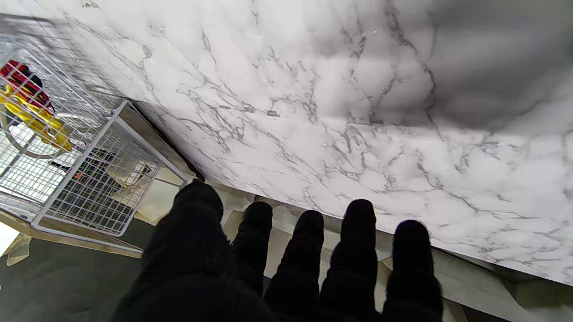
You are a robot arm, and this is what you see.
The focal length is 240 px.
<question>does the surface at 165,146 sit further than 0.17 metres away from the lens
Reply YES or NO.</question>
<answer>YES</answer>
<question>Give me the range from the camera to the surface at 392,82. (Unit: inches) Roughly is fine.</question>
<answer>It's 6 inches away.</answer>
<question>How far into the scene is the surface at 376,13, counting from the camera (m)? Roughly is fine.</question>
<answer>0.12 metres or so.</answer>
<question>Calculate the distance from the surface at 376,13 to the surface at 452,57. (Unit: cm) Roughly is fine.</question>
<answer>Somewhere around 5 centimetres.</answer>
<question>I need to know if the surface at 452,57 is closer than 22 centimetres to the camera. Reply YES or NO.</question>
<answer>YES</answer>
